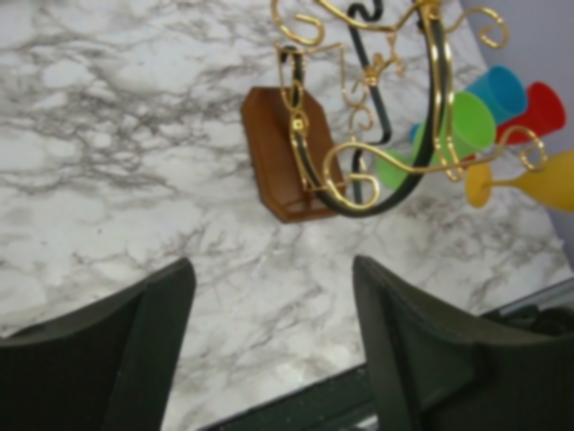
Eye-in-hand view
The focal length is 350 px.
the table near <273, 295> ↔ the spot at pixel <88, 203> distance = 25.0cm
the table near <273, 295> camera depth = 46.1cm
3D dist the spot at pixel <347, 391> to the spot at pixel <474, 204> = 32.4cm
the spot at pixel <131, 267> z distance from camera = 40.6cm
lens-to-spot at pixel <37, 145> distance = 40.4cm
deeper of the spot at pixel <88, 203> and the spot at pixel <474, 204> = the spot at pixel <474, 204>
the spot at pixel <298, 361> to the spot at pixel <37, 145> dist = 40.8cm
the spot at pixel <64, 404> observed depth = 6.3cm
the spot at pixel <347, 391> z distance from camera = 46.2cm
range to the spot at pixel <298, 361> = 44.9cm
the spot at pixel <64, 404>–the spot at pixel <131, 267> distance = 37.3cm
